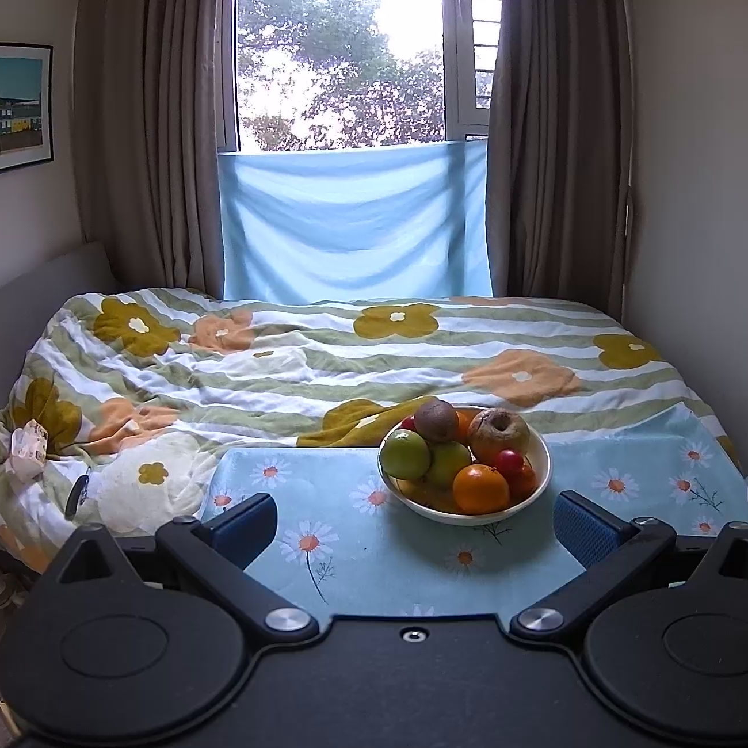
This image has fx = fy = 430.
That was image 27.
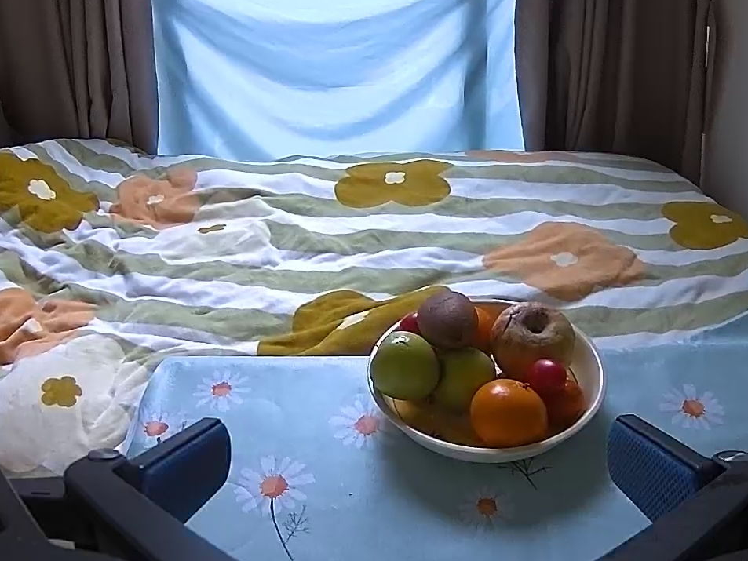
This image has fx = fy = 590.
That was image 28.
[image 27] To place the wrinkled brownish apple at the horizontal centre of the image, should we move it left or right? left
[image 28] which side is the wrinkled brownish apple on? right
